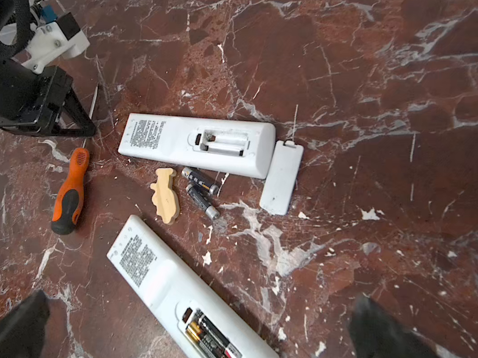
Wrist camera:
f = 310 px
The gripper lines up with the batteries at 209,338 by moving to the right.
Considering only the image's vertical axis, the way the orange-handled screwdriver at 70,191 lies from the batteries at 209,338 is up.
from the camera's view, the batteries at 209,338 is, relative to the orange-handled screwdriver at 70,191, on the right.
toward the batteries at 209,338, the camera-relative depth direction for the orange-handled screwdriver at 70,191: closer
